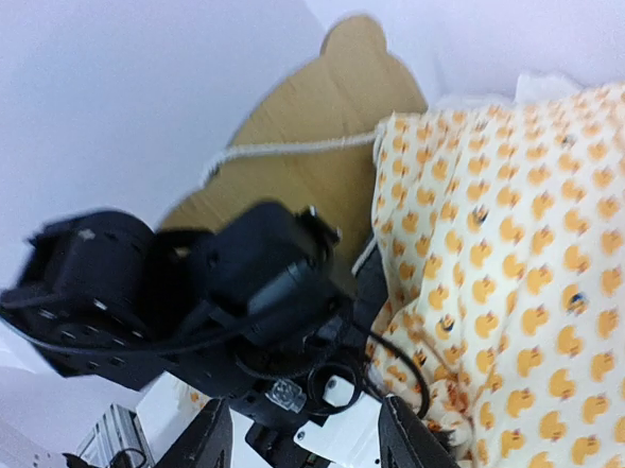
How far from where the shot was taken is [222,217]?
0.29m

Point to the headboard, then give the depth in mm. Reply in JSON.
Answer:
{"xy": [326, 113], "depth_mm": 337}

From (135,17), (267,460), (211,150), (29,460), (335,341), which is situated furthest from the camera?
(211,150)

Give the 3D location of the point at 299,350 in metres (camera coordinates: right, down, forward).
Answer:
(-0.007, 0.063, 0.190)

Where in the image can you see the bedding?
[528,261]

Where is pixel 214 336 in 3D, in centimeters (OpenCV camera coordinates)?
(-4.6, 4.9, 16.5)

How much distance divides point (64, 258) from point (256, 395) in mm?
134

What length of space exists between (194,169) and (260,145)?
0.27 meters

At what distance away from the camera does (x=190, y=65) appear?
19.00 inches

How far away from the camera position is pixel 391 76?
1.254ft

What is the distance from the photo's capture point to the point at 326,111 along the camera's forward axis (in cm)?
33.6

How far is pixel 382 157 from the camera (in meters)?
0.36

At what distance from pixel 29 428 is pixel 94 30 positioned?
2.204 feet

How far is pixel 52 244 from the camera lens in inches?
6.67

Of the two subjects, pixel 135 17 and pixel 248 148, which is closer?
pixel 248 148

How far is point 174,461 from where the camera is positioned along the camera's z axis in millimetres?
61

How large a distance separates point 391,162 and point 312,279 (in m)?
0.21

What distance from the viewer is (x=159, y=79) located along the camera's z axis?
1.519ft

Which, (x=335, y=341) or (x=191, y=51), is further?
(x=191, y=51)
